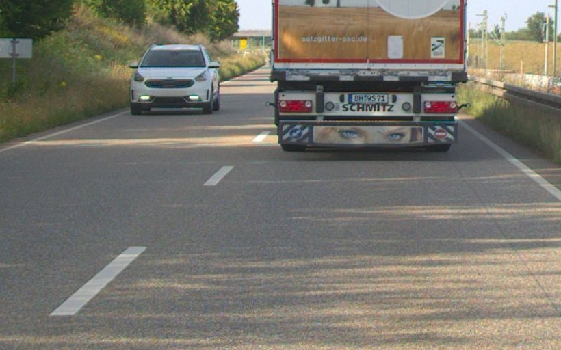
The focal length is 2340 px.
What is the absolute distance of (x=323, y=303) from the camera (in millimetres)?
13980

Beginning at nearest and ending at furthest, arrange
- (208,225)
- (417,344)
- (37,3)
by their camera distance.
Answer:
1. (417,344)
2. (208,225)
3. (37,3)

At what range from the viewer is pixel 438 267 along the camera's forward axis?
16.4 meters

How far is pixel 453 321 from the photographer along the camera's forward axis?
1311cm

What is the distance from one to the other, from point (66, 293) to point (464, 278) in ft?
8.94

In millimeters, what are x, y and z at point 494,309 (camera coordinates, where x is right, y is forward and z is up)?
(1259, 13774, -785)

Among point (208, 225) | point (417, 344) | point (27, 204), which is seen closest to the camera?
point (417, 344)

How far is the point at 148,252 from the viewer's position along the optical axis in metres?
17.2

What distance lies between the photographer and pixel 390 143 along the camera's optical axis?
2963 cm

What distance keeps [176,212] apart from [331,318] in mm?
8277

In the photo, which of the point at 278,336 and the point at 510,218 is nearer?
the point at 278,336

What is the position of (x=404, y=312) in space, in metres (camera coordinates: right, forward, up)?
(0.72, 13.60, -0.79)

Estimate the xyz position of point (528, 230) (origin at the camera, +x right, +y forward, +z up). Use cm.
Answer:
(206, 1948, -46)

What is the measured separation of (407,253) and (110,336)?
518 cm

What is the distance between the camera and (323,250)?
57.6 ft

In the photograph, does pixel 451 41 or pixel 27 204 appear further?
pixel 451 41

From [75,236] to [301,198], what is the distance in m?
4.97

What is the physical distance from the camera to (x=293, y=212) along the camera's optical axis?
21.5 m

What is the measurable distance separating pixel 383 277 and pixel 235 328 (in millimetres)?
2936

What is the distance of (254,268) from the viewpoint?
16.1 meters

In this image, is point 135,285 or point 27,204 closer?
point 135,285

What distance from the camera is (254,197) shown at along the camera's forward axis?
77.1ft

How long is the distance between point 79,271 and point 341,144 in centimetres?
1387
